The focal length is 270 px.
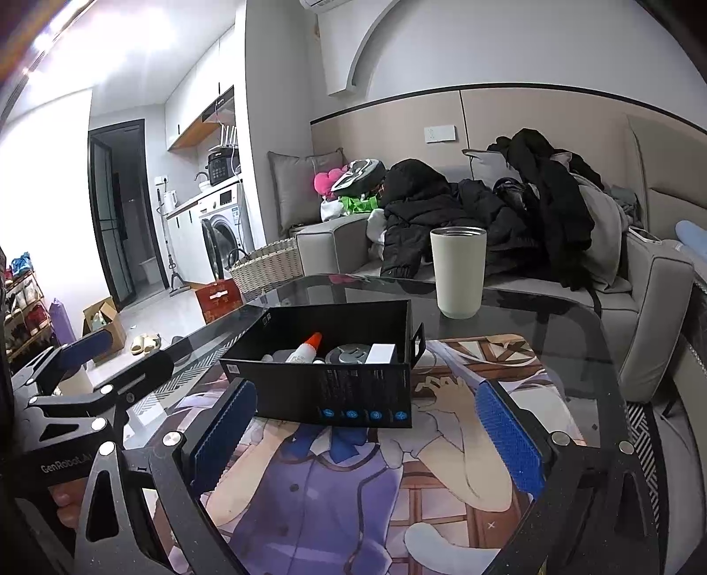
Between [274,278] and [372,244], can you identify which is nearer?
[372,244]

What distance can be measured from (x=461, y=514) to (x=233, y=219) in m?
1.726

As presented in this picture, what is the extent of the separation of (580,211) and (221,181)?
2.014 m

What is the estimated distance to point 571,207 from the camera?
551 mm

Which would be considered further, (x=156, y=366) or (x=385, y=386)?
(x=385, y=386)

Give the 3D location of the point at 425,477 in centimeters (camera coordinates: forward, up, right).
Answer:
(17.4, -13.0, 4.6)

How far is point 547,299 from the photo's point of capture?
0.419m

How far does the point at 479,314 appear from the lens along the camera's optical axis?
1.338ft

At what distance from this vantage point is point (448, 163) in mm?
1243

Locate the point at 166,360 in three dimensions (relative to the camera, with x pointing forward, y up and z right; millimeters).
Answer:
(124, -31, -116)

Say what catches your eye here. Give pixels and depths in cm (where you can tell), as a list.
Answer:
- round grey metal lid [349, 354]: 30.7 cm
- anime-print mat [353, 486]: 17.4 cm
- orange cap [314, 340]: 31.3 cm
- small white box [381, 353]: 25.7 cm
- grey sofa [654, 283]
- cream tumbler [458, 270]: 36.1 cm

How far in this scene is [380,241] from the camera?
40.64 inches

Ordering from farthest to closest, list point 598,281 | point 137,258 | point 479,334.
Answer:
1. point 137,258
2. point 598,281
3. point 479,334

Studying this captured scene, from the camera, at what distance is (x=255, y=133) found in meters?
1.220

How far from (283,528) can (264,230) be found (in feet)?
4.965

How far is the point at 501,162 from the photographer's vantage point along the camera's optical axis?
2.840ft

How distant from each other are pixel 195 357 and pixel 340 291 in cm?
36.2

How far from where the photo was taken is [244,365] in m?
0.222
